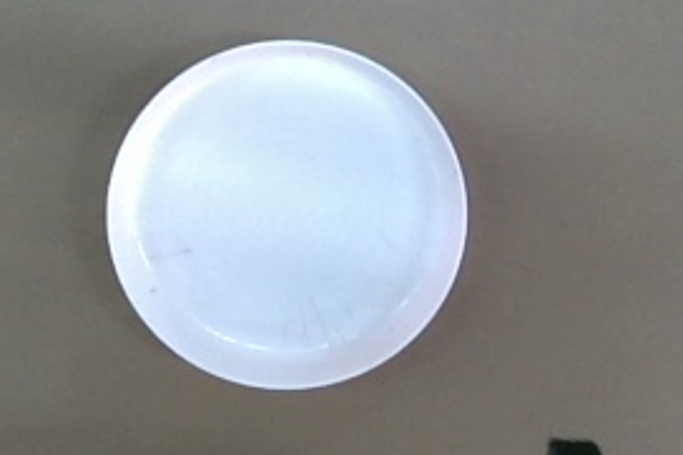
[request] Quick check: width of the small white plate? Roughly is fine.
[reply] Approximately 0.18 meters.
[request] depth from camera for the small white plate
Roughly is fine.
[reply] Approximately 0.51 meters.
